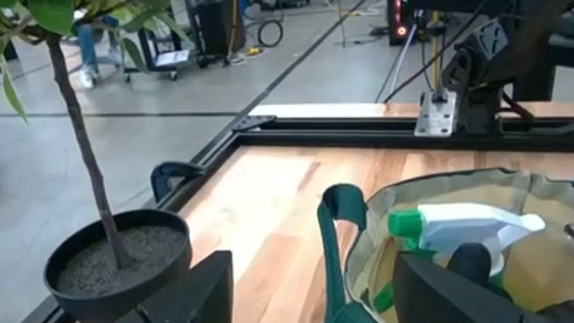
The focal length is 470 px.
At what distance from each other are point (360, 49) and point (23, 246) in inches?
129.92

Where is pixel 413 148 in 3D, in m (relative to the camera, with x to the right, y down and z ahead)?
(0.183, -0.018, 0.681)

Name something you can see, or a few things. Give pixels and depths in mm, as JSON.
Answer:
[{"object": "green spray bottle", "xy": [461, 224], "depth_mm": 246}]

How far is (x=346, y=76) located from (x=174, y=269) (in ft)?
11.708

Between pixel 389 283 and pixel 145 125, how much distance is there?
3446 mm

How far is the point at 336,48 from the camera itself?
460.5 cm

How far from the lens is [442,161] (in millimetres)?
635

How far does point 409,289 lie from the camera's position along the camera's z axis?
95mm

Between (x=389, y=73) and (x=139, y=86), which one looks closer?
(x=389, y=73)

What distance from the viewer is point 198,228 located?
0.570m

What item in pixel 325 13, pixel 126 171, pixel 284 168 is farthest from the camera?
pixel 325 13

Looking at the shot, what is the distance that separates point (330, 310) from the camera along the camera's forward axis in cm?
23.3

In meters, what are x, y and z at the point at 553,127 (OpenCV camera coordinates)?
(0.362, -0.046, 0.644)

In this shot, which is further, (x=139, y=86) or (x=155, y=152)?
(x=139, y=86)

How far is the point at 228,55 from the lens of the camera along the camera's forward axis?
4.804m

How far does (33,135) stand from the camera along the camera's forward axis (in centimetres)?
365.4

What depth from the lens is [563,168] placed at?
575 millimetres

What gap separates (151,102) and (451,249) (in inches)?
154.78
